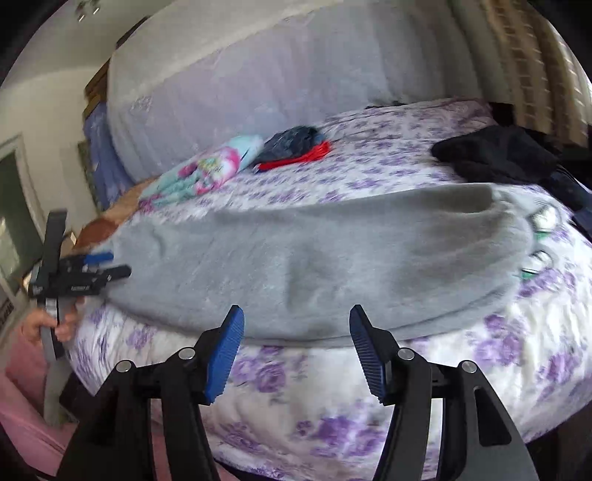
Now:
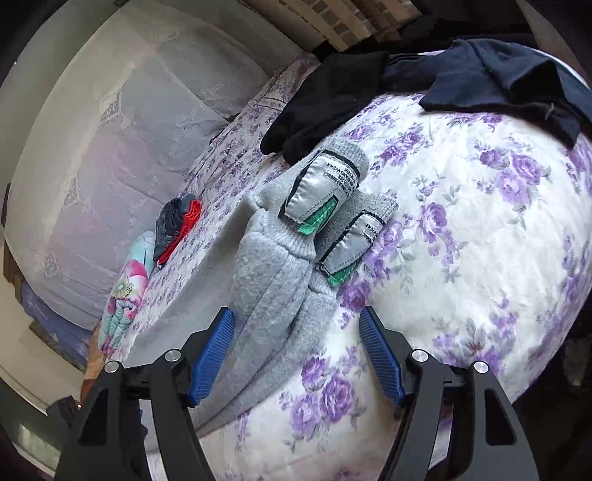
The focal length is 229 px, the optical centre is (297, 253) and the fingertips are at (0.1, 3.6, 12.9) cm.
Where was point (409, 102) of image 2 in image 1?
[563, 209]
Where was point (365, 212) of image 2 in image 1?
[544, 252]
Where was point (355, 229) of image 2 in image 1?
[539, 258]
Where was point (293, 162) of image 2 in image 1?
[471, 181]
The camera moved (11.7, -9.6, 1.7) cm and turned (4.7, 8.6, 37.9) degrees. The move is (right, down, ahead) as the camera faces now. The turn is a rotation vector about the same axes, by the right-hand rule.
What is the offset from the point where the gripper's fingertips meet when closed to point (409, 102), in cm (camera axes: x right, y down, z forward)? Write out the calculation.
In image 1: (563, 209)
Lens distortion: too large to triangulate
Depth by eye ≈ 18.3 cm
Right of the camera ≈ 12.0 cm
Down from the camera ≈ -16.1 cm
From the fingertips = (right, down, depth) - fingertips = (12.0, -16.1, 18.3) - (0.1, 3.6, 12.9) = (11.9, -19.7, 5.4) cm
If I closed now, would that point be between the fingertips? no
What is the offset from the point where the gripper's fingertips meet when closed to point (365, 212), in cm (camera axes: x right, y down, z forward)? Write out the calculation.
In image 1: (544, 252)
Lens distortion: too large to triangulate
Depth by eye ≈ 12.0 cm
Right of the camera ≈ 3.8 cm
Down from the camera ≈ -2.2 cm
From the fingertips = (right, down, depth) - fingertips = (3.8, -2.2, 12.0) - (0.1, 3.6, 12.9) = (3.7, -5.8, -0.9) cm
If I closed now, would that point be between the fingertips? no
